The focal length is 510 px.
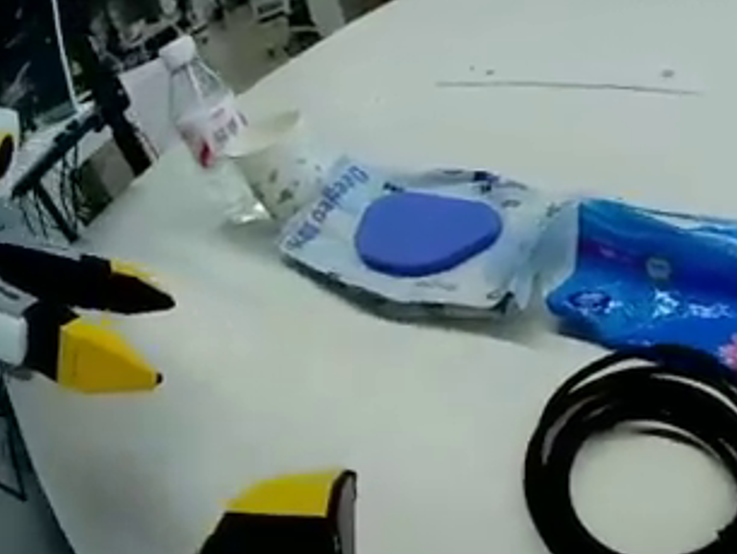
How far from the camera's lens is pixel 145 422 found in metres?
0.333

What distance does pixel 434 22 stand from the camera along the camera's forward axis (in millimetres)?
772

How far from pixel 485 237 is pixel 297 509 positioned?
237 millimetres

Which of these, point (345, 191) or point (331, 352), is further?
point (345, 191)

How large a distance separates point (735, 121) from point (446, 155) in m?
0.245

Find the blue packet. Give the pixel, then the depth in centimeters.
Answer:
[690,283], 21.4 centimeters

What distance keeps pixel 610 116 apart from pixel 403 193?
7.38 inches

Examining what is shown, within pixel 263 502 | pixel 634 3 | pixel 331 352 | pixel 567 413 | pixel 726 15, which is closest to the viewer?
pixel 263 502

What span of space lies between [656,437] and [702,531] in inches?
1.91

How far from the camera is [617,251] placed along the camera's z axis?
0.238 m

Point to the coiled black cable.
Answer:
(656, 463)

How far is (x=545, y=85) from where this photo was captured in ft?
1.512

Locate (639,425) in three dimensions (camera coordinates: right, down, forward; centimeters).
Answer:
(11.4, 6.7, 19.2)

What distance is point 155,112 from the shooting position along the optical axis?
2052mm

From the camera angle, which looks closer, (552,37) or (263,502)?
(263,502)

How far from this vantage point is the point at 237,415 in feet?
0.987

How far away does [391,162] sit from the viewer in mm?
448

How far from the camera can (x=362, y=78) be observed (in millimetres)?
666

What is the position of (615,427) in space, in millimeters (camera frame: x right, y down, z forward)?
(104, 68, 197)
